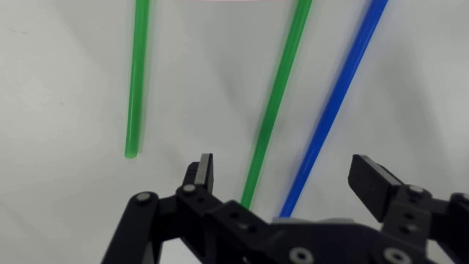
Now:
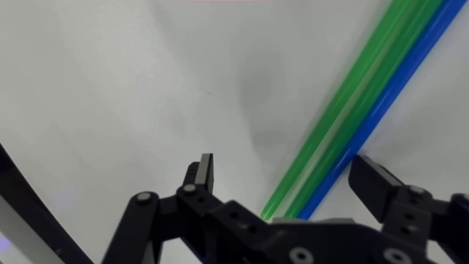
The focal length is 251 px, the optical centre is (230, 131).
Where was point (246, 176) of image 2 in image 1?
[97, 117]
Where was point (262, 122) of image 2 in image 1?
[86, 48]
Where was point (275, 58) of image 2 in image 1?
out of view
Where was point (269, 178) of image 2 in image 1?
[119, 110]
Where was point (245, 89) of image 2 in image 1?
[58, 17]
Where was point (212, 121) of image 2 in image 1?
[40, 62]
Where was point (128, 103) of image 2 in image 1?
out of view
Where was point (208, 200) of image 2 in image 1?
on the gripper
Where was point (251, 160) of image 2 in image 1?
[94, 96]
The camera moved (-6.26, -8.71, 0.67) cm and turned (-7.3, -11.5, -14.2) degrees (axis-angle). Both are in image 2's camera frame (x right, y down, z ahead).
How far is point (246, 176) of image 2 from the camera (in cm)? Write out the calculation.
Match in image 1: (97, 117)
Lens distortion: small
With the camera's turn undone = (97, 117) rotated by (7.3, 11.5, 14.2) degrees = (164, 62)
Shift in y = 62 - 176 = -114 px
Pixels from centre = 62 - 131 = -69 px
Depth = (focal length * move down - pixels from centre * move ahead) / shift = (251 * (-8.71) - (-69) * 0.67) / (-114) = (-2186.21 - (-46.23)) / (-114) = -2139.98 / (-114) = 18.8 cm
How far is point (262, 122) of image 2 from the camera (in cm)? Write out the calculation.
Match in image 1: (86, 48)
Lens distortion: small
With the camera's turn undone = (86, 48) rotated by (7.3, 11.5, 14.2) degrees = (167, -7)
Shift in y = -7 - 122 = -129 px
Pixels from centre = -7 - 131 = -138 px
Depth = (focal length * move down - pixels from centre * move ahead) / shift = (251 * (-8.71) - (-138) * 0.67) / (-129) = (-2186.21 - (-92.46)) / (-129) = -2093.75 / (-129) = 16.2 cm
